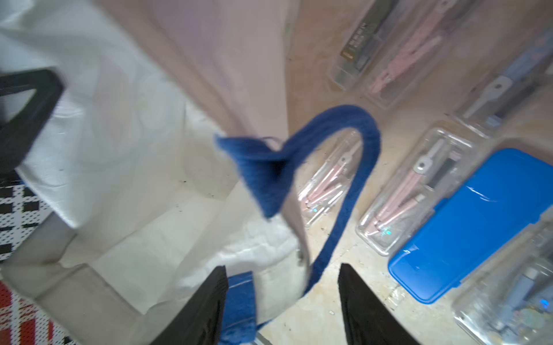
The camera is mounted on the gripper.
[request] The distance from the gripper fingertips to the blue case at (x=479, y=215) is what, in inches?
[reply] Roughly 8.0 in.
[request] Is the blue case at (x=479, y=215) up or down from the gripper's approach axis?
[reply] Down.
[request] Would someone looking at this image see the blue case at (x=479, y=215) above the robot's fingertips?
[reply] Yes.
